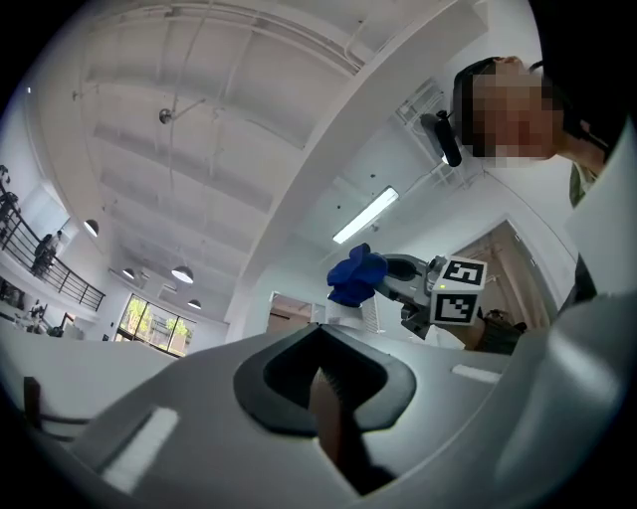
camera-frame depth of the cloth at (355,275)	0.227m
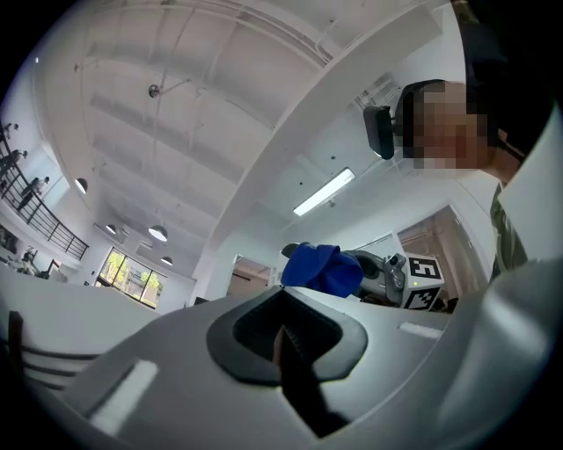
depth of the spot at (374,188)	2.355m
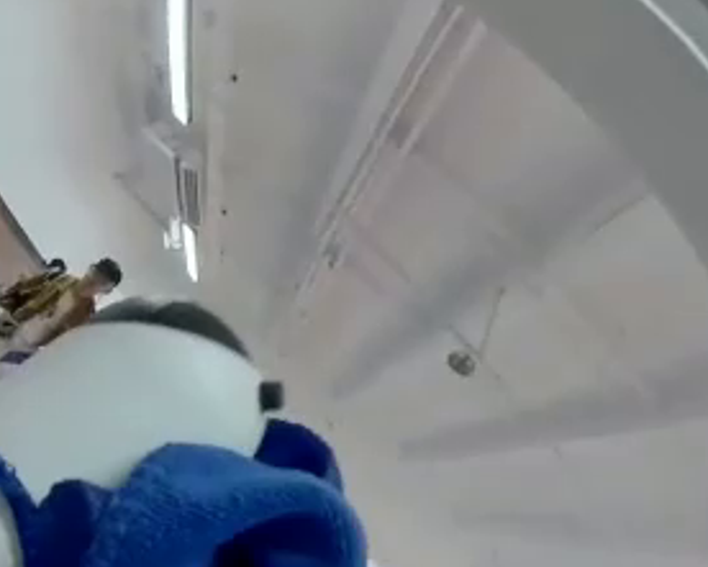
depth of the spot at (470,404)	3.837m
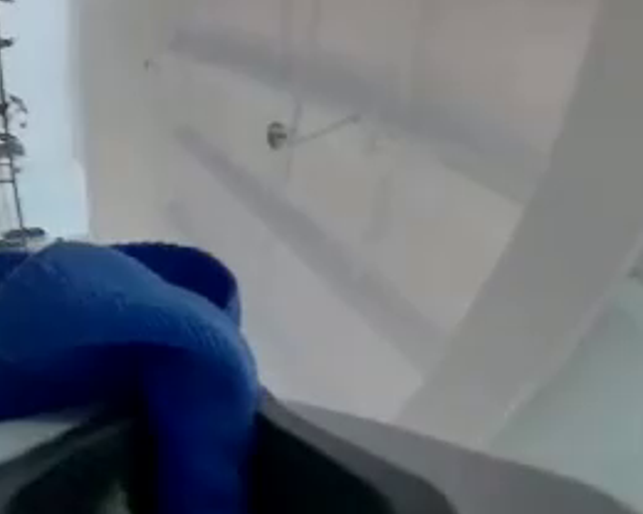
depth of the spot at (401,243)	2.909m
